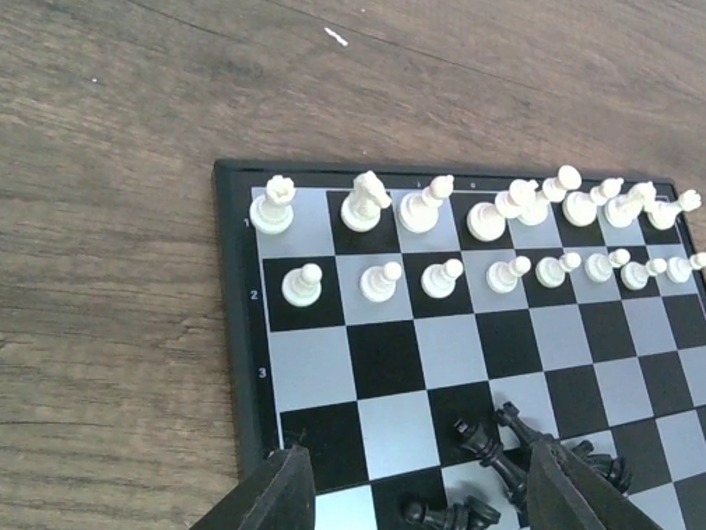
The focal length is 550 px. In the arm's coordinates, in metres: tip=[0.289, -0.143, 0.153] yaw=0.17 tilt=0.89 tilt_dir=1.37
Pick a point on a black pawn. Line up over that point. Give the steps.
Black pawn: at (477, 442)
Where the gripper would land: (279, 490)
Gap right in the image ~ 0.076 m
Gap up in the image ~ 0.018 m
Image right, in the arm's axes = (cos(yaw), sin(yaw)) = (cos(0.17), sin(0.17)) = (0.986, 0.169)
Image up, in the arm's axes = (-sin(yaw), cos(yaw)) = (-0.169, 0.986)
Move = gap right * image right + gap up * image up = 0.076 * (0.986, 0.169) + 0.018 * (-0.169, 0.986) = (0.072, 0.031) m
Target = tip + move = (0.289, -0.143) + (0.072, 0.031) = (0.361, -0.112) m
Length of the move = sqrt(0.072**2 + 0.031**2) = 0.078 m
Already lined up (within 0.02 m)? 0.078 >= 0.02, so no
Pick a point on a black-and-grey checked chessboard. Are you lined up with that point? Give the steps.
Black-and-grey checked chessboard: at (359, 381)
Where the gripper would land: (279, 490)
Gap right in the image ~ 0.027 m
Gap up in the image ~ 0.042 m
Image right, in the arm's axes = (cos(yaw), sin(yaw)) = (cos(0.17), sin(0.17)) = (0.986, 0.169)
Image up, in the arm's axes = (-sin(yaw), cos(yaw)) = (-0.169, 0.986)
Move = gap right * image right + gap up * image up = 0.027 * (0.986, 0.169) + 0.042 * (-0.169, 0.986) = (0.020, 0.046) m
Target = tip + move = (0.289, -0.143) + (0.020, 0.046) = (0.309, -0.097) m
Length of the move = sqrt(0.020**2 + 0.046**2) = 0.050 m
Lined up (within 0.02 m)? 0.050 >= 0.02, so no
